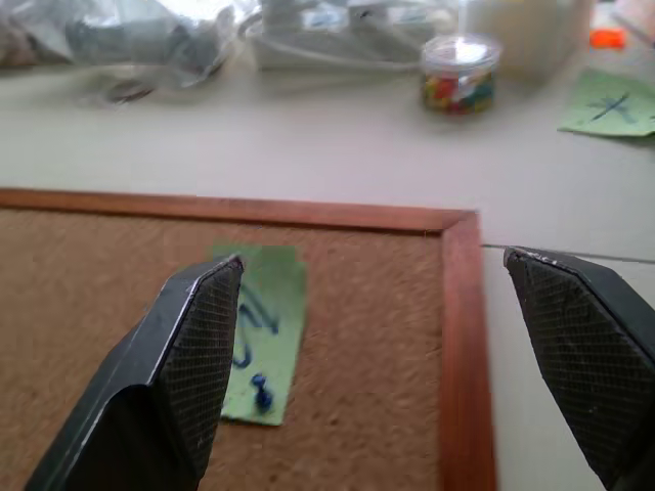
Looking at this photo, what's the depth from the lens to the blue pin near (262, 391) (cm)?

15.5 cm

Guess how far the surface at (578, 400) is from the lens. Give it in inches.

2.8 in

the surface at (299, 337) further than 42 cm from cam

no

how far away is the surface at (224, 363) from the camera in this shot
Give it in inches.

3.2 in

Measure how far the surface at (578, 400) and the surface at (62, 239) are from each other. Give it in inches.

10.4 in

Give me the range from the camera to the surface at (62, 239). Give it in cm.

23.8 cm

